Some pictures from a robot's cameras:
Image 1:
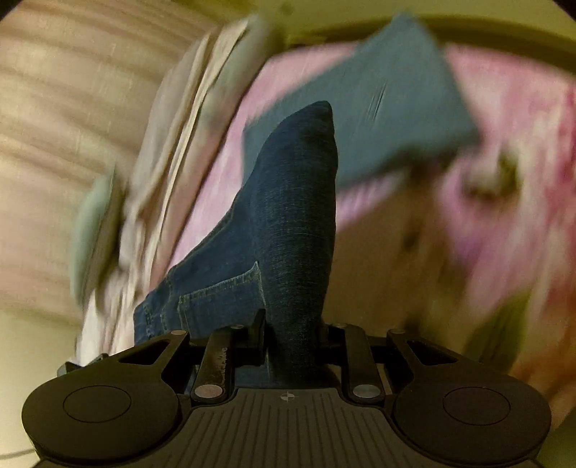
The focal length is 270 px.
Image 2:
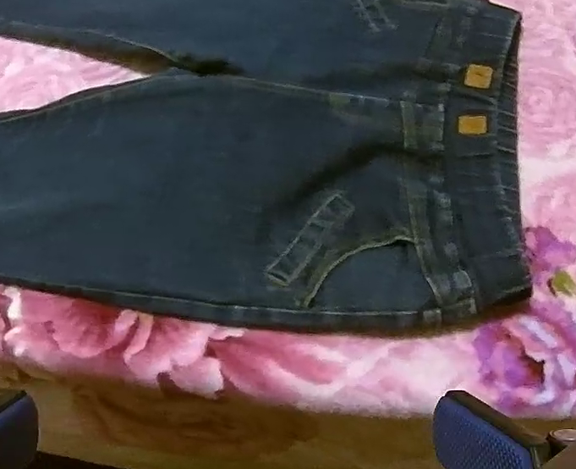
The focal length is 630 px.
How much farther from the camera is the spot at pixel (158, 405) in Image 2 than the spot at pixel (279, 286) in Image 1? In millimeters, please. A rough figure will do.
363 mm
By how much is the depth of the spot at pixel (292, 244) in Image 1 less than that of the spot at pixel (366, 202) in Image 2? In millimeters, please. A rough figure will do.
396 mm
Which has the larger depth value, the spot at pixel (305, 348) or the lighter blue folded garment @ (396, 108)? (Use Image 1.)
the lighter blue folded garment @ (396, 108)
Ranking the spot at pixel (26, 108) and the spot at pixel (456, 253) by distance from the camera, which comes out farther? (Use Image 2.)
the spot at pixel (26, 108)
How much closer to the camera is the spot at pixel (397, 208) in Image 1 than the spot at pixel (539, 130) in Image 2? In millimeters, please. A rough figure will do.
308 mm
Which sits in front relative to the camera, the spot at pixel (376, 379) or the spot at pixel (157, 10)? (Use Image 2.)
the spot at pixel (376, 379)
